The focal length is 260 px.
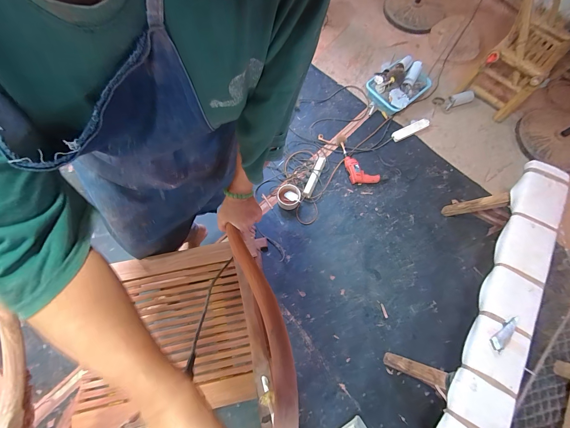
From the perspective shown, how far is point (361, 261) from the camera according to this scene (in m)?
1.32

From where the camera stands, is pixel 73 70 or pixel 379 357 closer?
pixel 73 70

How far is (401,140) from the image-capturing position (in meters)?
1.56

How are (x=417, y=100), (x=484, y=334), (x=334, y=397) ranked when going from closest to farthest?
(x=484, y=334) → (x=334, y=397) → (x=417, y=100)

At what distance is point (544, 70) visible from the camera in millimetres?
1373

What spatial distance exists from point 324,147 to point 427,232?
2.429 ft

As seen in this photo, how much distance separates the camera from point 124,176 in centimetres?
54.9

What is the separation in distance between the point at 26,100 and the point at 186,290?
67.8cm

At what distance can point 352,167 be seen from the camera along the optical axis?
1.45 metres

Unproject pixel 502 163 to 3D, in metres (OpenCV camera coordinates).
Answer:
(1.277, -0.294, 1.511)

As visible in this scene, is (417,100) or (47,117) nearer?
(47,117)

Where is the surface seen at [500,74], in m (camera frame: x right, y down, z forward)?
(1.275, -0.826, 1.521)

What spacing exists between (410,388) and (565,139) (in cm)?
163.2

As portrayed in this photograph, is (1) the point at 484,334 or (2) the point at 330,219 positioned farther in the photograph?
(2) the point at 330,219

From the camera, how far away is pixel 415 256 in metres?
1.32

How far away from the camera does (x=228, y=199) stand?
1.955 ft

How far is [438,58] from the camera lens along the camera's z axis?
5.902 feet

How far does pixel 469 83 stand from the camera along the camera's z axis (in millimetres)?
1661

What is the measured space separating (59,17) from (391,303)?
1.37 meters

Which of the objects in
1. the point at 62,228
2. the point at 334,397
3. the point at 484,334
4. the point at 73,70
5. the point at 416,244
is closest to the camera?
the point at 73,70

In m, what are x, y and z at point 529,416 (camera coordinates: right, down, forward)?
(1.040, 0.861, 1.095)

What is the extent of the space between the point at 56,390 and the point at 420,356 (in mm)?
1632

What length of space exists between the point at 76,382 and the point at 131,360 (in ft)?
4.61
